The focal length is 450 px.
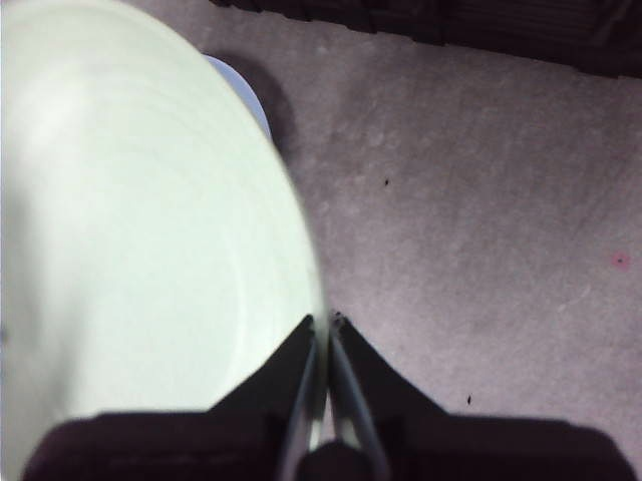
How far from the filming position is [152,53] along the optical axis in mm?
148

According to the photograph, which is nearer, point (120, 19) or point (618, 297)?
point (120, 19)

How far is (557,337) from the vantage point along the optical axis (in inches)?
11.62

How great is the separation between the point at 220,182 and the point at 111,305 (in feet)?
0.248

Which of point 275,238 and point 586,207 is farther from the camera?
point 586,207

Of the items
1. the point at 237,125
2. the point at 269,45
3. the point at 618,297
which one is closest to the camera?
the point at 237,125

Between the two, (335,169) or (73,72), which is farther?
(335,169)

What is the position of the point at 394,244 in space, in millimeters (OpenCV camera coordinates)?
(50, 4, 341)

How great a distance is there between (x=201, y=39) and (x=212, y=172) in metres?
0.321

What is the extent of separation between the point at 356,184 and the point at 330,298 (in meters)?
0.093

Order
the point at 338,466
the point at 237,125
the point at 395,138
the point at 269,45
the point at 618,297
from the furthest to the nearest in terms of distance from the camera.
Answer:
the point at 269,45, the point at 395,138, the point at 618,297, the point at 237,125, the point at 338,466

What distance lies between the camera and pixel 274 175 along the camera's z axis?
142 mm

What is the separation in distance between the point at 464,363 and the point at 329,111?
0.218m

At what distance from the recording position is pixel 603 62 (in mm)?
273

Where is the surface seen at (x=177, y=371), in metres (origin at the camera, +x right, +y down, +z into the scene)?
(-0.059, 0.051, 0.176)

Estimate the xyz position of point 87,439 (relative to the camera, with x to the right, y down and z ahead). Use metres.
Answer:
(-0.028, 0.024, 0.053)

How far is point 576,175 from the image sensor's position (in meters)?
0.290

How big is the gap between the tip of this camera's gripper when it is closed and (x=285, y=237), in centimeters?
3.3

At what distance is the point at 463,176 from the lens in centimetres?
31.9

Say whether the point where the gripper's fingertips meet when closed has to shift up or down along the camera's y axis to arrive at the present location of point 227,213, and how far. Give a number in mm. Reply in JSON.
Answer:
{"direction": "up", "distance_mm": 35}

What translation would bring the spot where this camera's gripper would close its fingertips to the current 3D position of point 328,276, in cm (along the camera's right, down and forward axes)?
(0.0, 0.4, 23.1)

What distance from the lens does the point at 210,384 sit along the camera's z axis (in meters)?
0.170

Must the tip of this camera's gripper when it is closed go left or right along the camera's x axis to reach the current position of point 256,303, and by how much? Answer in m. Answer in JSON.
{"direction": "left", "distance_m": 0.025}

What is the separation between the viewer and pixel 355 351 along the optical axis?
4.15 inches

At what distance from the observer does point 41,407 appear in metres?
0.203

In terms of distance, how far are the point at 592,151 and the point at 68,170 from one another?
291 millimetres

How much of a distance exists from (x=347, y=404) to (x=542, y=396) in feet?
0.835
